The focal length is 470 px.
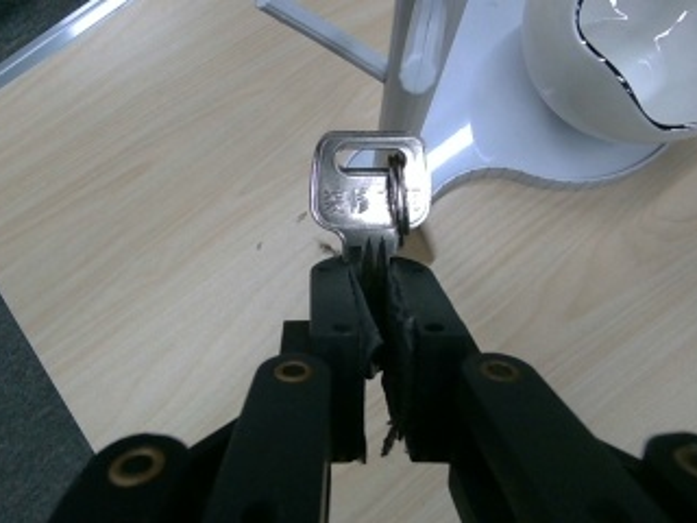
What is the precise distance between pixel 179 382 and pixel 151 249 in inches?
3.52

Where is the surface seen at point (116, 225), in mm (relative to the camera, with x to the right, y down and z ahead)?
(-157, -24, 313)

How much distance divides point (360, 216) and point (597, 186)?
25.2 cm

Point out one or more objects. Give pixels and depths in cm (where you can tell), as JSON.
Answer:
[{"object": "silver key", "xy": [369, 195], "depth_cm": 11.7}, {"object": "short peg", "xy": [321, 35]}]

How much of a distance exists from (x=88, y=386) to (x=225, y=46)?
250 mm

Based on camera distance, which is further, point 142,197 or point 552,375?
point 142,197

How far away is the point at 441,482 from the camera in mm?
283

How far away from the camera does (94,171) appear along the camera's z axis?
32.1 cm

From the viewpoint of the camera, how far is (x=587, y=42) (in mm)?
226

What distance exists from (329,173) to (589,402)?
253mm

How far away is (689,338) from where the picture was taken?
29.5 cm

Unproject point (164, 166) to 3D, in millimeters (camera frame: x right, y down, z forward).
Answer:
(-127, -65, 319)

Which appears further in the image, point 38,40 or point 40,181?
point 38,40

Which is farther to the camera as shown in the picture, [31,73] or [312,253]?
[31,73]

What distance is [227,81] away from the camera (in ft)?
1.078

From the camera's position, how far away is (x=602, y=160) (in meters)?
0.302

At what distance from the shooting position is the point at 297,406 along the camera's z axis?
64mm

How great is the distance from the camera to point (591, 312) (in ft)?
0.979
